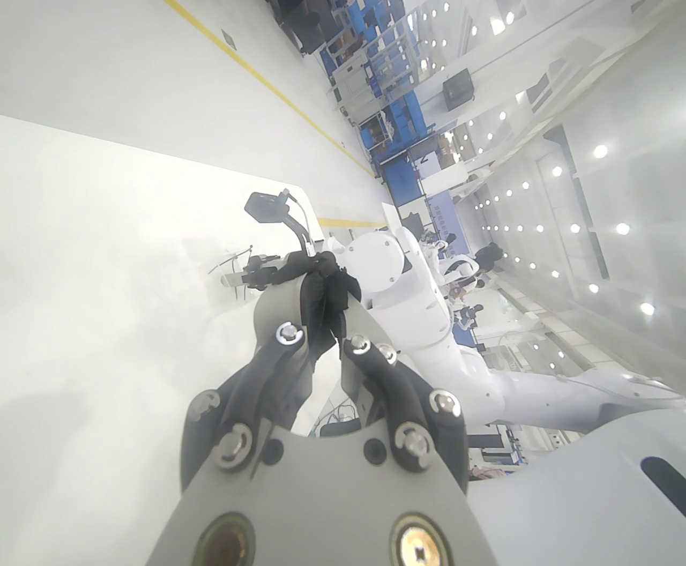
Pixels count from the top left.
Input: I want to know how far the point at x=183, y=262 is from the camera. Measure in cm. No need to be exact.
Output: 38
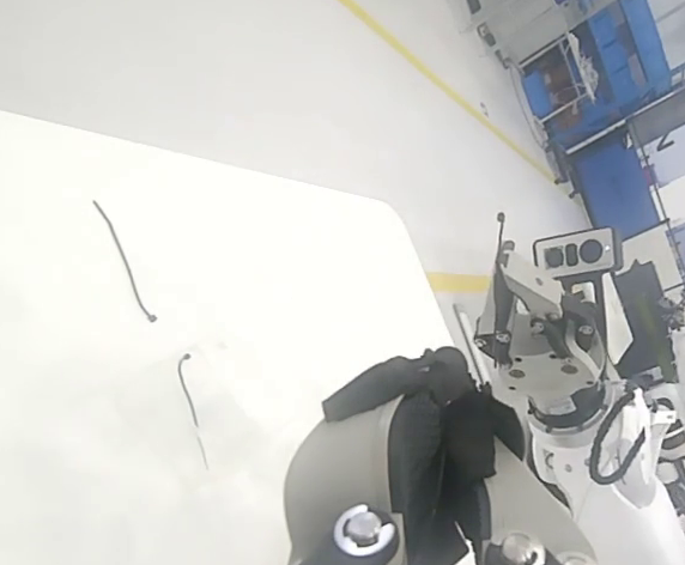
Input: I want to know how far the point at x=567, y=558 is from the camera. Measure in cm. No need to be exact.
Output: 8
